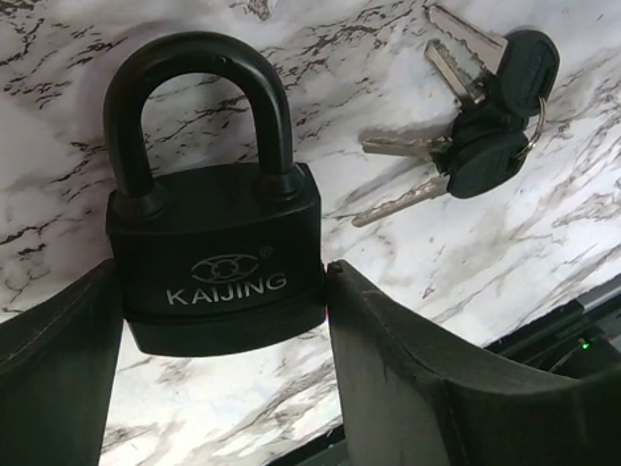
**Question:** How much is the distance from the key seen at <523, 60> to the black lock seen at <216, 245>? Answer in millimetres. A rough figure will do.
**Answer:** about 115 millimetres

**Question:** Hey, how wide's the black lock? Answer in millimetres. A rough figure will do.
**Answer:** about 51 millimetres

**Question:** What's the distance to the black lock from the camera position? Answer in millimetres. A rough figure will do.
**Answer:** about 124 millimetres

